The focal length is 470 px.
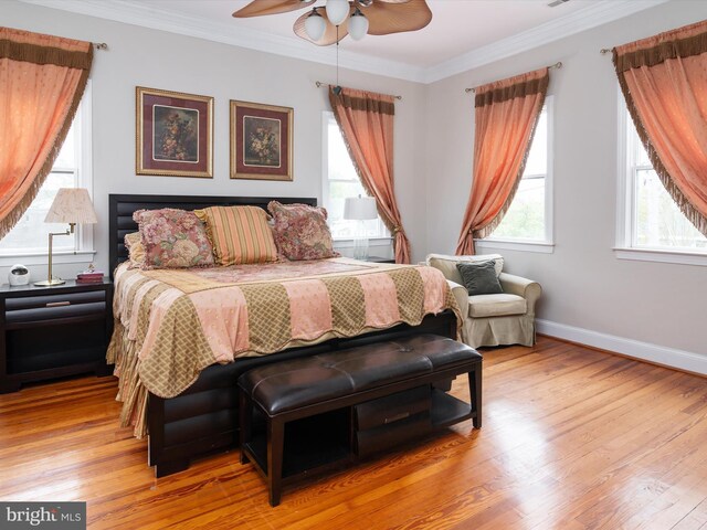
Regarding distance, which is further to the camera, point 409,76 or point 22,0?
point 409,76

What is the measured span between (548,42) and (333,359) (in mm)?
3890

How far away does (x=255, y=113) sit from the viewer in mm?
4656

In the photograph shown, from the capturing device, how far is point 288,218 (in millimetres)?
4055

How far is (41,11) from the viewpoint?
12.0 feet

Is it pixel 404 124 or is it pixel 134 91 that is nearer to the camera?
pixel 134 91

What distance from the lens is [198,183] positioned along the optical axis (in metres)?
4.41

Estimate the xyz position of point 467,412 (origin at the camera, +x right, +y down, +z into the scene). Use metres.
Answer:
(0.64, 0.83, 2.63)

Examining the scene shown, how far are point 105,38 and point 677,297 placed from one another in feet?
16.7

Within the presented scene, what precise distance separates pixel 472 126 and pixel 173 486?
4.65 m

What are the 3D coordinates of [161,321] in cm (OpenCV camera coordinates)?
(-87, 26, 213)

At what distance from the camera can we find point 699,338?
11.7 feet

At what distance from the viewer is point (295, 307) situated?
2.50 meters

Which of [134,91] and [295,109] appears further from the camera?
[295,109]

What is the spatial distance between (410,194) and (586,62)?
92.3 inches

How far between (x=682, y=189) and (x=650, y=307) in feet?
3.20

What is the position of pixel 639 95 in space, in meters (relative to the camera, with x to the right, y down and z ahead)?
(2.27, -1.35, 3.73)

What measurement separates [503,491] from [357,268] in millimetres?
1641

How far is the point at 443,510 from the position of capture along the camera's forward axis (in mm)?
1941

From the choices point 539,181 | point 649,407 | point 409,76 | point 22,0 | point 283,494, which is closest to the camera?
point 283,494

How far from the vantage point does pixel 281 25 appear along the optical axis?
438 centimetres

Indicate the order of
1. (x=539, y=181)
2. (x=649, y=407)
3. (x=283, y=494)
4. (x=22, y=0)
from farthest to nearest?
1. (x=539, y=181)
2. (x=22, y=0)
3. (x=649, y=407)
4. (x=283, y=494)

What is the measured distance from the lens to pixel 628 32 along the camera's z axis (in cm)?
387
